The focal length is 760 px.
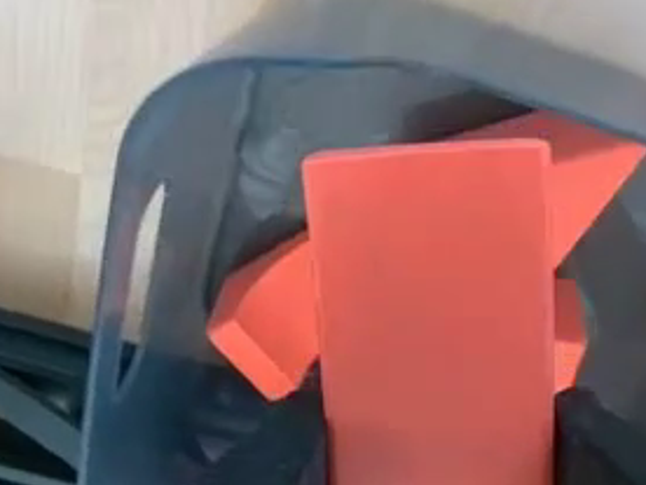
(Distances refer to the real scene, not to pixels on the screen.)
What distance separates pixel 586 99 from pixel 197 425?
0.152m

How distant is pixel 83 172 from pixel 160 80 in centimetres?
3.6

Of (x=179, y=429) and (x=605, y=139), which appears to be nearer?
(x=605, y=139)

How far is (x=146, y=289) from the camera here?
226mm

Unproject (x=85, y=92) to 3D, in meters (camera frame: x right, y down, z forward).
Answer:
(-0.060, -0.037, 0.197)

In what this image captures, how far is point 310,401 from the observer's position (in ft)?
0.318

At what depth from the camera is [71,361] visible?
23.9 centimetres

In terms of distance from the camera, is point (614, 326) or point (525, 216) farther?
point (614, 326)

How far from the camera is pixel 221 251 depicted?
0.219 meters

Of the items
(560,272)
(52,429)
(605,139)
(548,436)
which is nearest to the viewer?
(548,436)

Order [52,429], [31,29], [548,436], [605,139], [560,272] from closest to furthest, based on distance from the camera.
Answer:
[548,436]
[605,139]
[31,29]
[560,272]
[52,429]

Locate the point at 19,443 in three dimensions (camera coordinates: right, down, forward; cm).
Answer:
(-10.6, 7.1, 26.6)

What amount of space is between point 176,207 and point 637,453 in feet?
0.498

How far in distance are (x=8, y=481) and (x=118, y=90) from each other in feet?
0.501

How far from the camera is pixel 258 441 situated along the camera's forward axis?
8.5 cm

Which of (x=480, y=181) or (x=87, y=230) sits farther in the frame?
(x=87, y=230)

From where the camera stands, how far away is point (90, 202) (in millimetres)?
215

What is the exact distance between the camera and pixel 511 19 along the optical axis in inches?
7.12

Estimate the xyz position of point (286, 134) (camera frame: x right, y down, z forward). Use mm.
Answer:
(-9, -27, 199)

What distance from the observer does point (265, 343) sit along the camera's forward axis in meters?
0.206

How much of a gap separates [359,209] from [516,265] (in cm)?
2.0

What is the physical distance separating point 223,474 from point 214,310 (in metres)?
0.145

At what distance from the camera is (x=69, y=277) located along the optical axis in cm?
23.0
